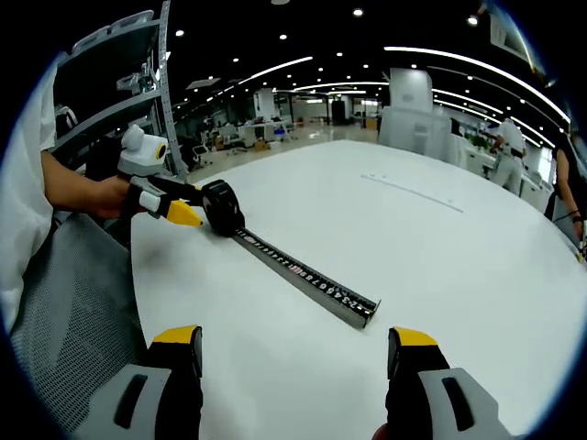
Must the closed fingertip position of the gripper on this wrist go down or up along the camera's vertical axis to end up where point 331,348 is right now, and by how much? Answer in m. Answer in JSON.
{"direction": "down", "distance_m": 0.042}

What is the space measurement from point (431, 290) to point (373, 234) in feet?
0.392

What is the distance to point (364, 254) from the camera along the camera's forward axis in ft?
0.788

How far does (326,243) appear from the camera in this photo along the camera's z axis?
26.3 centimetres

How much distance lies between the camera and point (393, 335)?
0.291ft

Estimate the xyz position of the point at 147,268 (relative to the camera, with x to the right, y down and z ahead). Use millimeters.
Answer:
(-251, 61, 252)

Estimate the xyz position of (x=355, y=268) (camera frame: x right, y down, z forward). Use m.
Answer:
(0.071, 0.044, 0.224)

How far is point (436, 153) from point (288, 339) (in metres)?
1.110

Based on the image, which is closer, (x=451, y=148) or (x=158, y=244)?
(x=158, y=244)

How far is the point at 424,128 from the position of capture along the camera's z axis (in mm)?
789

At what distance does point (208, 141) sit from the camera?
4.665m

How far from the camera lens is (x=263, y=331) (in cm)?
16.7

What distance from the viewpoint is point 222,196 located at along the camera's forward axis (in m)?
0.294

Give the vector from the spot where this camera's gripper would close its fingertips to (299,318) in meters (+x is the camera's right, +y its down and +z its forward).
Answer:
(-0.001, 0.023, 0.052)

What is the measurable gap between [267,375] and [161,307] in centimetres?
15.6

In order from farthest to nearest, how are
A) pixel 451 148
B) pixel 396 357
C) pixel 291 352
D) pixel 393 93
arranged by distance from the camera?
pixel 393 93 > pixel 451 148 > pixel 291 352 > pixel 396 357

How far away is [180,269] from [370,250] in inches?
10.49

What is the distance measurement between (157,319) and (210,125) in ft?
20.938

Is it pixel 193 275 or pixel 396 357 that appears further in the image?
pixel 193 275

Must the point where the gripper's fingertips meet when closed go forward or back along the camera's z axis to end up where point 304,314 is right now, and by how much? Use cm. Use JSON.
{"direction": "forward", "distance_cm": 5.5}

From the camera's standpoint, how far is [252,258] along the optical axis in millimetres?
252

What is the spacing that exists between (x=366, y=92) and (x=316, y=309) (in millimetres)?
6537

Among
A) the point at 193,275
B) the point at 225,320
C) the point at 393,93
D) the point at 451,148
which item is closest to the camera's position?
the point at 225,320

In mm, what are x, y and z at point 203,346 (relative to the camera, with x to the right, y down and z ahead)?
(-92, 114, 151)

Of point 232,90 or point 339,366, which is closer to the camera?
point 339,366

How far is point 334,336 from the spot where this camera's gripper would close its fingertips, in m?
0.057

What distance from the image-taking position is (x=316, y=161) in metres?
0.584
